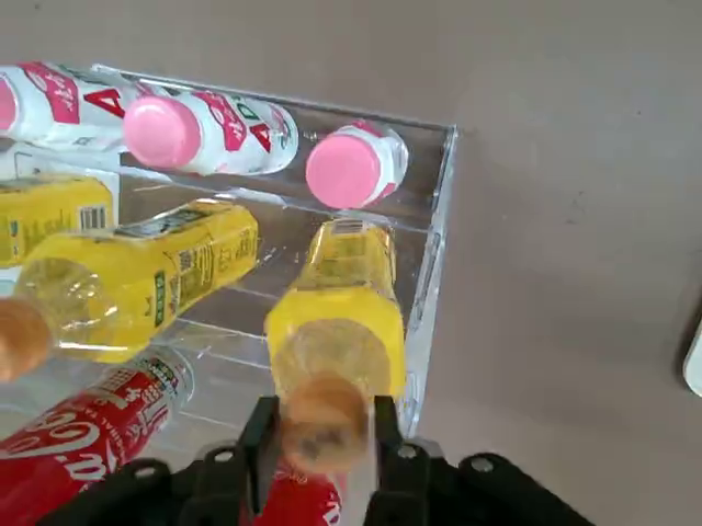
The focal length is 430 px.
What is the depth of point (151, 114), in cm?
23.4
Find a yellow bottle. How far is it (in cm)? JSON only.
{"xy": [95, 290], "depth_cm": 18.6}
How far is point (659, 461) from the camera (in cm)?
45.8
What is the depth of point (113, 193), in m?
0.380
